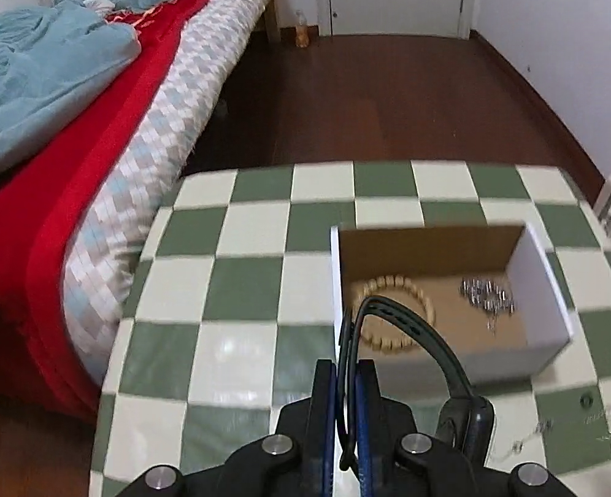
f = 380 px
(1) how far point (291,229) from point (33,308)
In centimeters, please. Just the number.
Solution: 32
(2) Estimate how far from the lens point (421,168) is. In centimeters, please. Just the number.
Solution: 45
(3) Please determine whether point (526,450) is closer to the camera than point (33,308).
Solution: Yes
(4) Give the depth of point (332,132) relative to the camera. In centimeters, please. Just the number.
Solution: 129
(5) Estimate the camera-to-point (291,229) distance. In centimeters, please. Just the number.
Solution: 41
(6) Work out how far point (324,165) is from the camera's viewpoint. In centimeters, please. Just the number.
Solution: 47
